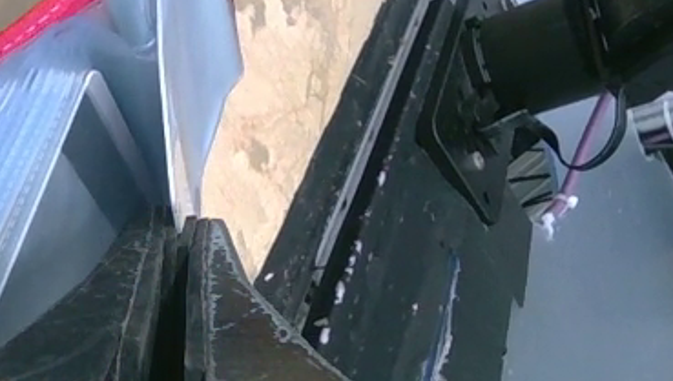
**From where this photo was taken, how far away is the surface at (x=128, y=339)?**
3.3 in

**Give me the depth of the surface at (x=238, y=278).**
4.3 in

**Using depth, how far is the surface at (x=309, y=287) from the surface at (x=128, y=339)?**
8.6 in

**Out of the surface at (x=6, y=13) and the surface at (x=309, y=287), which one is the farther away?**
the surface at (x=309, y=287)

